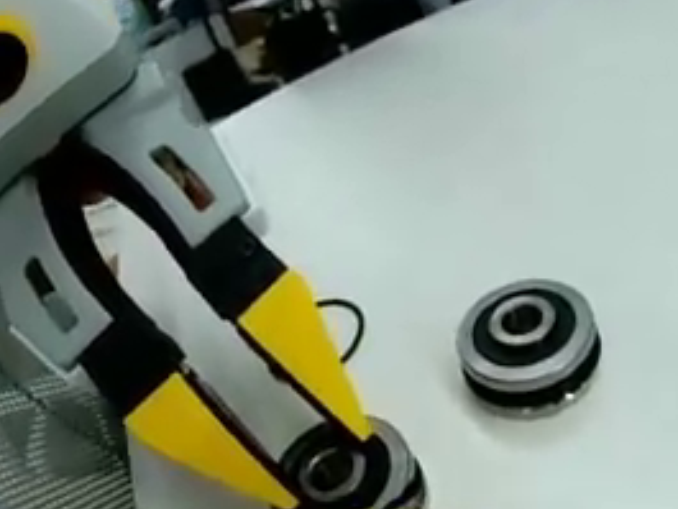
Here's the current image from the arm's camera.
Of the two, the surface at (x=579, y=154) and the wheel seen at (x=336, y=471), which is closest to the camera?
the wheel seen at (x=336, y=471)
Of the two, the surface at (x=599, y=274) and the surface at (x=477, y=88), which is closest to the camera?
the surface at (x=599, y=274)
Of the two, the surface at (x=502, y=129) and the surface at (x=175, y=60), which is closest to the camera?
the surface at (x=502, y=129)
